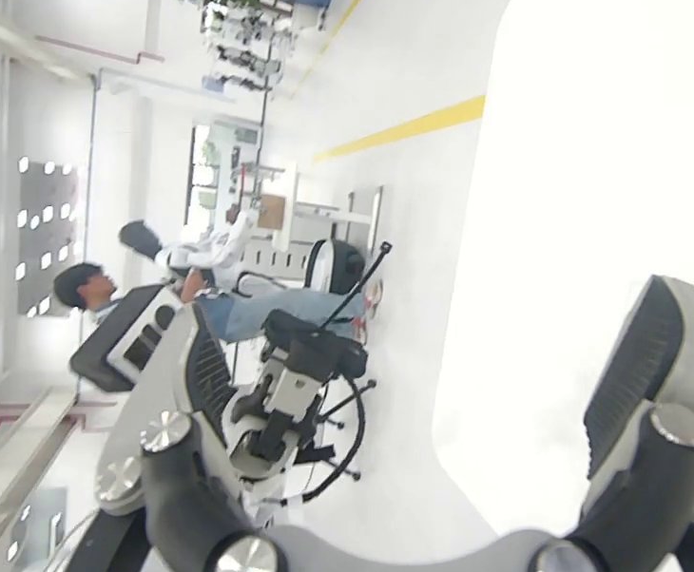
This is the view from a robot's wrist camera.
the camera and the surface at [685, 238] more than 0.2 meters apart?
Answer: Yes
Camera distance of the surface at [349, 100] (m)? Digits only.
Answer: 3.82
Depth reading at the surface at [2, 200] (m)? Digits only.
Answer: 6.09
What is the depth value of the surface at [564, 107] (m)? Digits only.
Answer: 0.36
